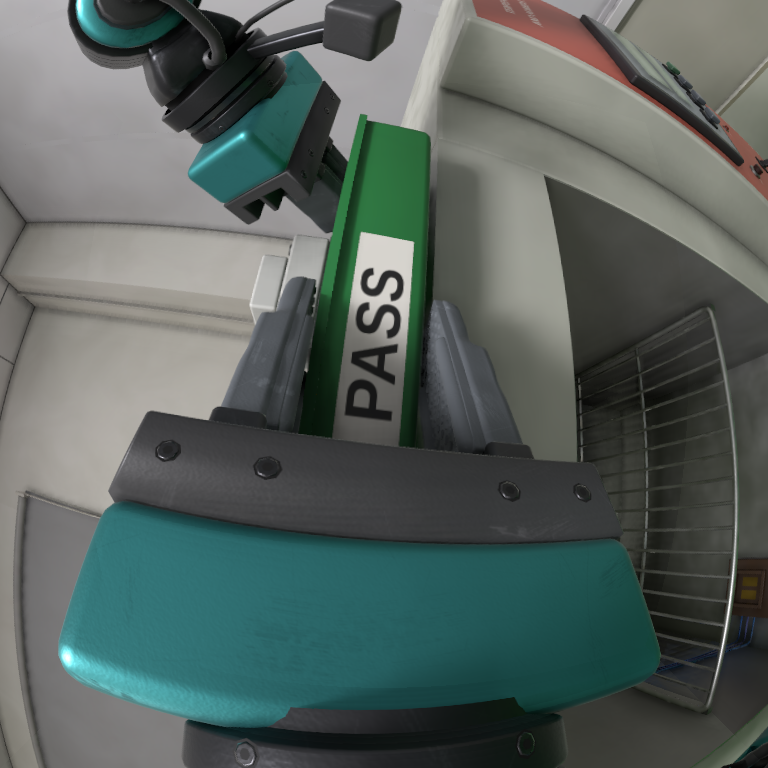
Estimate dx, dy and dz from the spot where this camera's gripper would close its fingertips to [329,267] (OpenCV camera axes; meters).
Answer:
(-0.014, -0.017, -0.014)

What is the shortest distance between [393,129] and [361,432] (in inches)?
6.09

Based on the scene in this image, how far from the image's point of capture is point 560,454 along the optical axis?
0.170 metres

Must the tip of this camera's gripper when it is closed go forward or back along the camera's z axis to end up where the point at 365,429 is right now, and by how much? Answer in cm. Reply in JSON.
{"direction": "back", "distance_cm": 2.5}

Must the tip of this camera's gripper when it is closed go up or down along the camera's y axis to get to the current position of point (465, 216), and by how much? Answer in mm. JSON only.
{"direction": "up", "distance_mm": 68}

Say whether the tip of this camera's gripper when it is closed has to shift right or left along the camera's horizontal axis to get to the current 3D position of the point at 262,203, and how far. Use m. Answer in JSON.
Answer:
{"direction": "left", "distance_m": 0.063}

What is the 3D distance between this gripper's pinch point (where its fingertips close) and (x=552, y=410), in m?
0.099

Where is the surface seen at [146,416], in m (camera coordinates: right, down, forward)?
(-0.044, 0.006, 0.062)

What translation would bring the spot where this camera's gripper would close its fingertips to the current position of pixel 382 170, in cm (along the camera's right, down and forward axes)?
(0.5, -7.3, 0.9)

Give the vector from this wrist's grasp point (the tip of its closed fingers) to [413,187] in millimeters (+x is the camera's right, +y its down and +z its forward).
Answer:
(19, -64, 9)

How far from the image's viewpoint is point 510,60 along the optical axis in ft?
0.671

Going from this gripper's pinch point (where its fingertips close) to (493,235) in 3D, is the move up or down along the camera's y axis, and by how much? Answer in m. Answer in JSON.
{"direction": "up", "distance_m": 0.058}

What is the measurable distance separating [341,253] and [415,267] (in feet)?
0.097

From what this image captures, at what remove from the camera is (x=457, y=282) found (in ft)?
0.605

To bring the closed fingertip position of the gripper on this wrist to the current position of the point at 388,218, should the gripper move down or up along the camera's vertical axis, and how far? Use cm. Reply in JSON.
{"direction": "up", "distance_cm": 4.4}

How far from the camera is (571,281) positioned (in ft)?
1.145

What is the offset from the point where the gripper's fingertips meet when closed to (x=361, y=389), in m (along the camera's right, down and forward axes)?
(-0.002, 0.027, -0.021)

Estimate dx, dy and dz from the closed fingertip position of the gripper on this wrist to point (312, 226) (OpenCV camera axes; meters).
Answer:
(-0.248, -0.534, 1.130)

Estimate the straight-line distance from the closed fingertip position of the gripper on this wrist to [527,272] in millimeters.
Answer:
103

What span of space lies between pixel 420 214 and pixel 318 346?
77 mm
